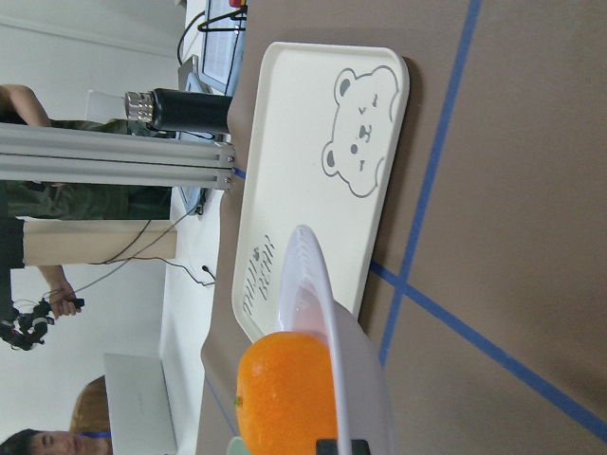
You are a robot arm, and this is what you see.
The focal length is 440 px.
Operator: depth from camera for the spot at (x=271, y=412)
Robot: 19 centimetres
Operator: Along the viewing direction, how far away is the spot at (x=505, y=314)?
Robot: 31 centimetres
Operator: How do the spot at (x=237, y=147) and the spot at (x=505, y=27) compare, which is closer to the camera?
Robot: The spot at (x=505, y=27)
